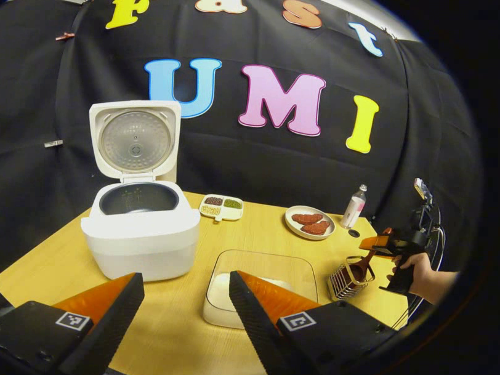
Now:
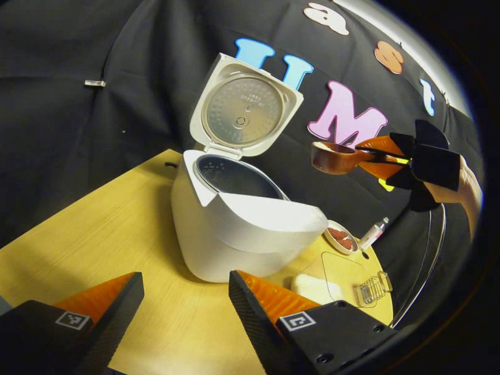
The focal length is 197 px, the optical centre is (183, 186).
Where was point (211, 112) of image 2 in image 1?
[108, 152]
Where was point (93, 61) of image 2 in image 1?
[45, 125]
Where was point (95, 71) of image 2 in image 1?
[50, 133]
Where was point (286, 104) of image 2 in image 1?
[168, 121]
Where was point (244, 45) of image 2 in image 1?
[152, 68]
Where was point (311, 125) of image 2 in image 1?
[241, 118]
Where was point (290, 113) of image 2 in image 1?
[177, 126]
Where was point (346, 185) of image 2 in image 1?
[311, 162]
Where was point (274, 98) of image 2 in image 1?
[154, 120]
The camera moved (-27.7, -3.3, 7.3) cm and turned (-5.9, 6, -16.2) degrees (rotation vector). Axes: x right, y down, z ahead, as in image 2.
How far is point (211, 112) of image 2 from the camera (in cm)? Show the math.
In image 1: (108, 152)
Lens distortion: too large to triangulate
Depth ≈ 40.9 cm
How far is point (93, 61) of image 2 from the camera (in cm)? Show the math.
In image 1: (45, 125)
Lens distortion: too large to triangulate
Depth ≈ 59.3 cm
